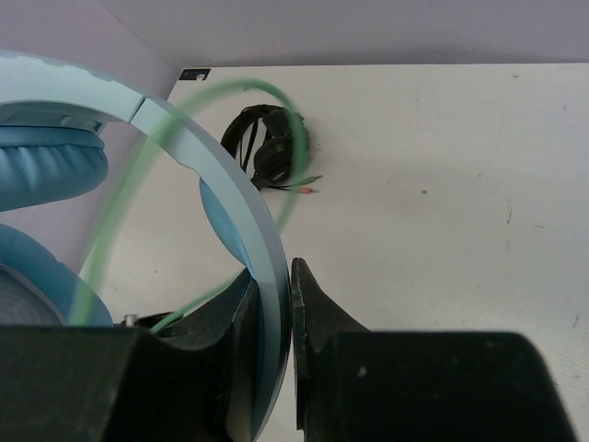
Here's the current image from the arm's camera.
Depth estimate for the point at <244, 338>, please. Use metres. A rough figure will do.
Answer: Approximately 0.08 metres.
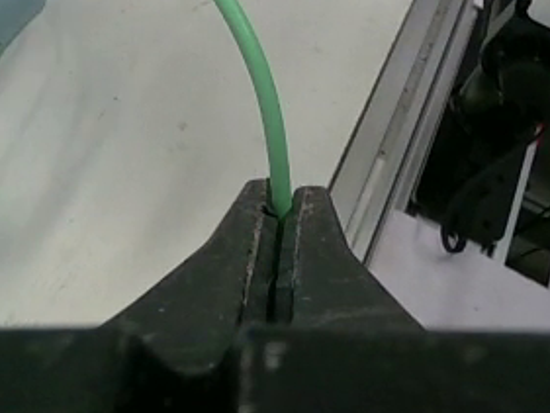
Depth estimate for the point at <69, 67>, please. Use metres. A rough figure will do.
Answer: Approximately 0.52 metres.
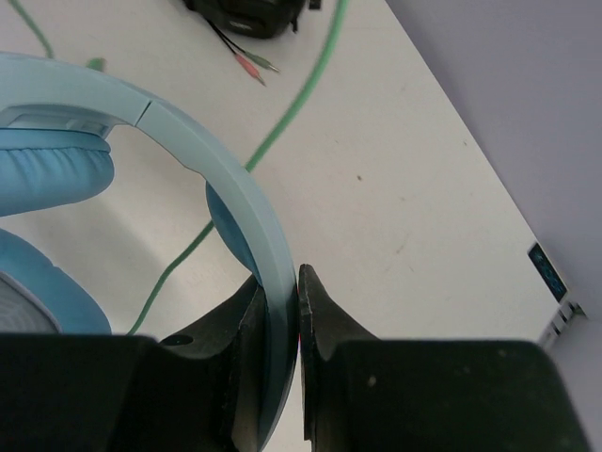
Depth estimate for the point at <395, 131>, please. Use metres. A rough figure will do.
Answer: Approximately 0.53 metres.
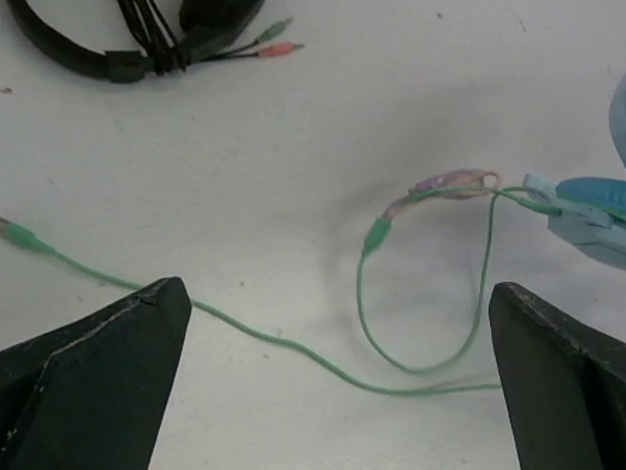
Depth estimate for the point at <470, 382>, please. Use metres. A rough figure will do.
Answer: Approximately 0.45 metres.
